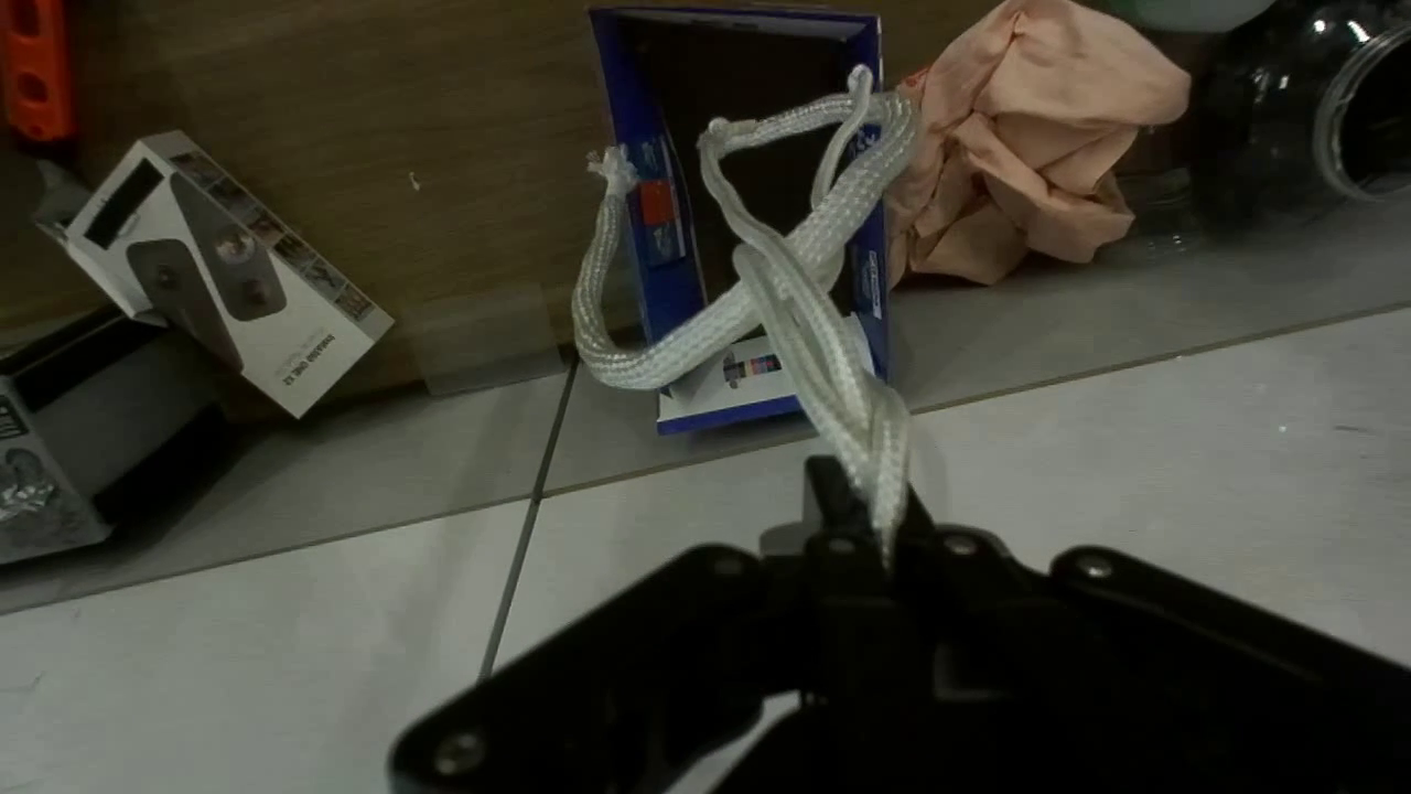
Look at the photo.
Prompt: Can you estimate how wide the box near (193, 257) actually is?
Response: roughly 125 millimetres

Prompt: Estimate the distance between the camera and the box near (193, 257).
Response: roughly 672 millimetres

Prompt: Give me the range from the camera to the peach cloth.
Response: roughly 604 millimetres

